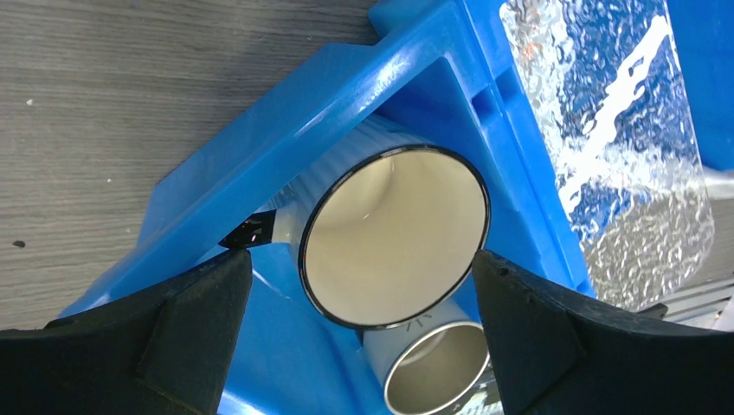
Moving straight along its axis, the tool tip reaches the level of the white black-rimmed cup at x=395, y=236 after 0.038 metres.
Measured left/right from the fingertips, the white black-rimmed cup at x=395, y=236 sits 0.018 metres to the right.
